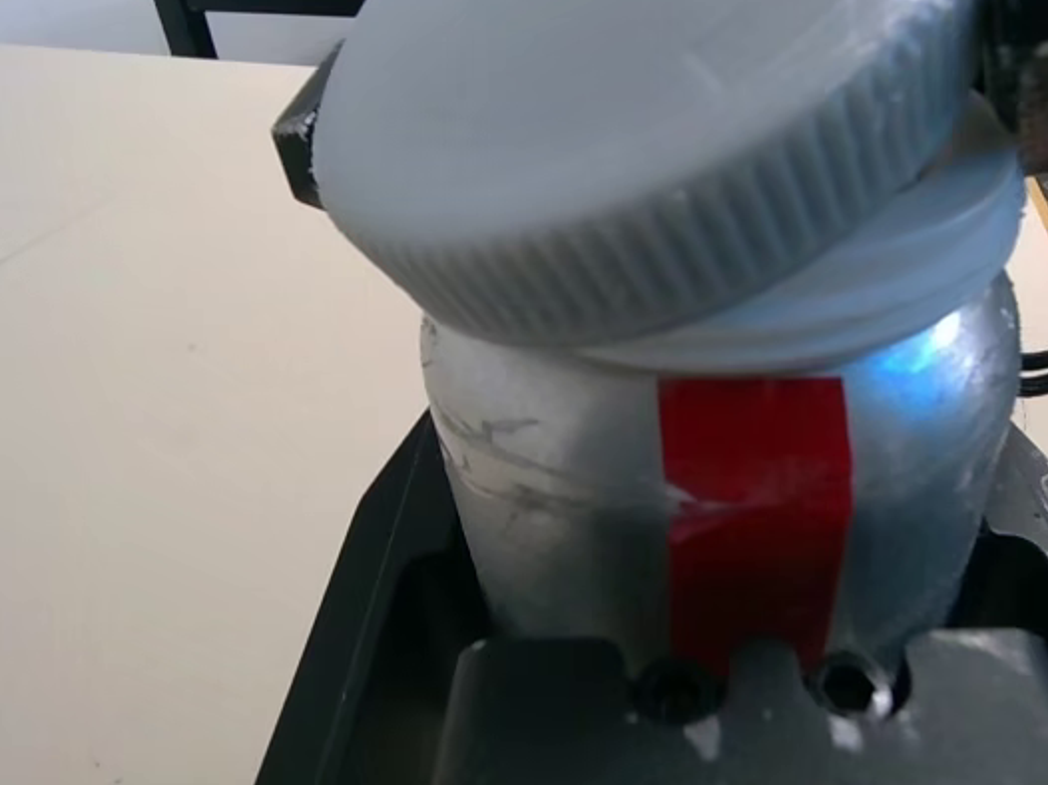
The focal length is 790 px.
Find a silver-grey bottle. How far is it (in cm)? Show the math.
Pixel: (734, 427)
Opposite edges: (371, 260), (1005, 260)
Apparent size = 1005 - 371 = 634 px
True size ≈ 5.2 cm
Depth = focal length × true size / apparent size = 790 × 5.2 / 634 = 6.5 cm
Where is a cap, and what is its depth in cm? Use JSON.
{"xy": [654, 64], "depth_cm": 5.7}
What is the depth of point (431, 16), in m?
0.074
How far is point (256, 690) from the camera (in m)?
0.208
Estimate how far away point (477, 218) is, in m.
0.057
